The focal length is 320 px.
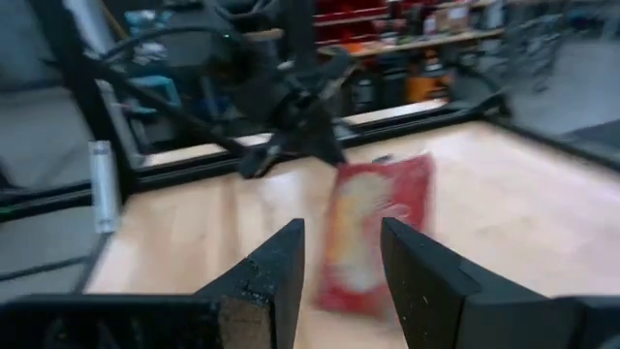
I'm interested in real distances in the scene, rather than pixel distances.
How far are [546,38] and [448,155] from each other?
11.691 feet

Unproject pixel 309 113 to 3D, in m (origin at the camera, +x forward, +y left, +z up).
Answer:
(0.332, 0.001, 0.065)

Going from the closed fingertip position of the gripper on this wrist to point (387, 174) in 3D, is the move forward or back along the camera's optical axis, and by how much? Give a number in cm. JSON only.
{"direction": "forward", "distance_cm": 20.7}

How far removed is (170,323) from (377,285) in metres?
0.281

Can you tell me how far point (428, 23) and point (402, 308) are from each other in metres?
3.545

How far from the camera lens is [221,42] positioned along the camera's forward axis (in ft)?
0.959

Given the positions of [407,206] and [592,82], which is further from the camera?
[592,82]

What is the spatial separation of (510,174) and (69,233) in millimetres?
677

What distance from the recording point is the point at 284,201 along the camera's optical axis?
0.481 m

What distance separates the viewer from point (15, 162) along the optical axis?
271.3 centimetres

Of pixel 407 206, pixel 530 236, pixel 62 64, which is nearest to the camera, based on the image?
pixel 407 206

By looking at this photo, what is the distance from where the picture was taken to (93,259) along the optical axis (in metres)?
0.410

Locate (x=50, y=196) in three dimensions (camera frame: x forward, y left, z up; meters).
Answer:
(0.547, 0.458, -0.037)

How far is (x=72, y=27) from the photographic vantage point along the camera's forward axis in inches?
16.83

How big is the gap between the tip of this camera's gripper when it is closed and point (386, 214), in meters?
0.204

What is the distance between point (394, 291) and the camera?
92mm

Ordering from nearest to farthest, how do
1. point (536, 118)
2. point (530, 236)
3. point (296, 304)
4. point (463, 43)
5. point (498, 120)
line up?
point (296, 304)
point (530, 236)
point (498, 120)
point (536, 118)
point (463, 43)

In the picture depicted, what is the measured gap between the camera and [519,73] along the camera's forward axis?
132.05 inches

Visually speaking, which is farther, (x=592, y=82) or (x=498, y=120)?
(x=592, y=82)

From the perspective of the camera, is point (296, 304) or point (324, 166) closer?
point (296, 304)

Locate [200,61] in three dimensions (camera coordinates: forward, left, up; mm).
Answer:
(286, 102, 104)

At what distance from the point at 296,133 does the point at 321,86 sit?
5.5 centimetres

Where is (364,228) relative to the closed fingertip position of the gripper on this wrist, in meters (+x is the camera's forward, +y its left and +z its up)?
(0.197, -0.042, -0.033)

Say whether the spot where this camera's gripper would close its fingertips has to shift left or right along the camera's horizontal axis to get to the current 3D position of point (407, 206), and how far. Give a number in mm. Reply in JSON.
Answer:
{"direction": "right", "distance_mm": 82}

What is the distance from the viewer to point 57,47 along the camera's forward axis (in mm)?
427

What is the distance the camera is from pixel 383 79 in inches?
105.38

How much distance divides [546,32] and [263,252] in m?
4.086
